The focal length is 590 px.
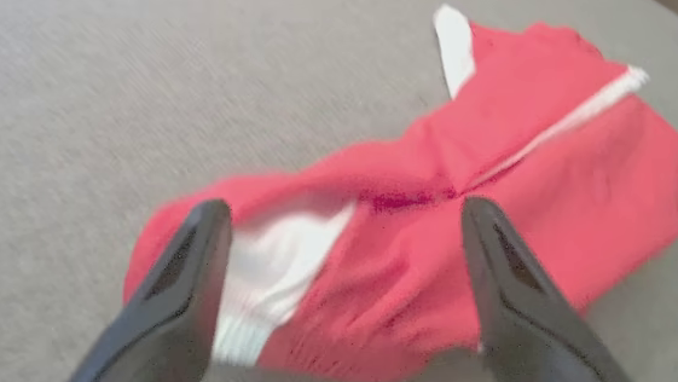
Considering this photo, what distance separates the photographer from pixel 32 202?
0.218 m

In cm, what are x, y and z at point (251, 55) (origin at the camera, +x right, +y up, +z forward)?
(-4.7, 7.3, 31.6)

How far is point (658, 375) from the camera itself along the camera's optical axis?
0.813 ft

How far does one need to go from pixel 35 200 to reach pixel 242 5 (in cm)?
18.6

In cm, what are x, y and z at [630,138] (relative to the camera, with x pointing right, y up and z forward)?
(13.1, 2.4, 26.4)

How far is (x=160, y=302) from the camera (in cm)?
8.2

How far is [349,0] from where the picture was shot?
39.3cm

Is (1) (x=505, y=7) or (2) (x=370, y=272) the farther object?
(1) (x=505, y=7)

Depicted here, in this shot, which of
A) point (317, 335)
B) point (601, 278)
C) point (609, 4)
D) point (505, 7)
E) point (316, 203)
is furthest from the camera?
point (609, 4)

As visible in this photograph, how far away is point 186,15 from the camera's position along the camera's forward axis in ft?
1.090

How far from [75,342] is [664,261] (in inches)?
10.68

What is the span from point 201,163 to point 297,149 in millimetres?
45

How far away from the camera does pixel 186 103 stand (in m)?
0.276

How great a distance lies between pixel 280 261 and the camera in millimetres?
186

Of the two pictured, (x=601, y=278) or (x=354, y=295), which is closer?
(x=354, y=295)

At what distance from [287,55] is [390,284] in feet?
0.584

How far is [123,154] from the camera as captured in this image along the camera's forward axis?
0.245 metres

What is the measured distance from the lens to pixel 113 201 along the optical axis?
226 mm

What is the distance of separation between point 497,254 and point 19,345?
0.158 meters

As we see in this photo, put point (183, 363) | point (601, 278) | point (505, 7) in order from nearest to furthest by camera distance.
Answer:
point (183, 363)
point (601, 278)
point (505, 7)

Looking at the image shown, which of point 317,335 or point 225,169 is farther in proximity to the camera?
point 225,169

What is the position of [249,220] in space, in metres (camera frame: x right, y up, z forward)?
(-0.029, -0.010, 0.192)

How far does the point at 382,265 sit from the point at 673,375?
15.4cm
